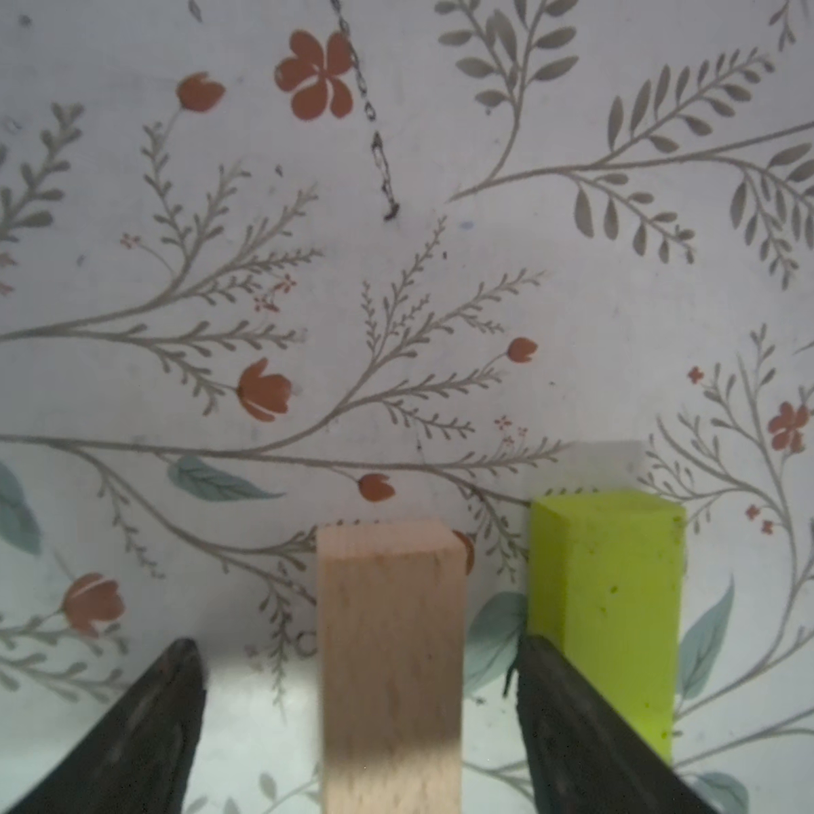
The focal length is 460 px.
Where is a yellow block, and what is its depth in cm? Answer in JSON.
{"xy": [603, 540], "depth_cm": 9.7}
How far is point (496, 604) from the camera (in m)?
0.11
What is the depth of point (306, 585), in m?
0.10
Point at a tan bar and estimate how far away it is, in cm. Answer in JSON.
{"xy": [391, 569], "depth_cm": 8.9}
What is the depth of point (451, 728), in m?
0.10
